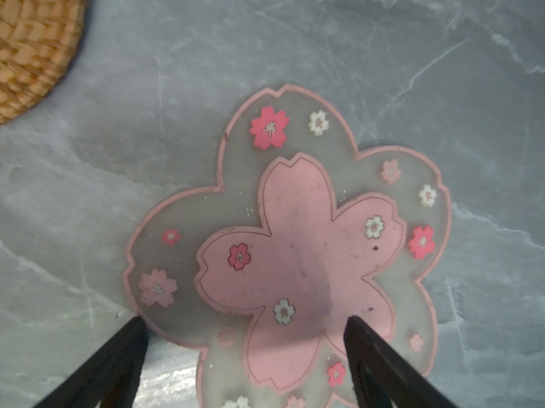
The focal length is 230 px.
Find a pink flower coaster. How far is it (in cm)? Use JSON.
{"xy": [313, 237], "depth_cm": 10.7}
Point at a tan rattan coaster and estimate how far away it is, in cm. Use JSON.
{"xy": [0, 46], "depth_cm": 8.4}
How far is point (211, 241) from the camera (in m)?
0.101
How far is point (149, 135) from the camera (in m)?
0.097
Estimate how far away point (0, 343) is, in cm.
9.0
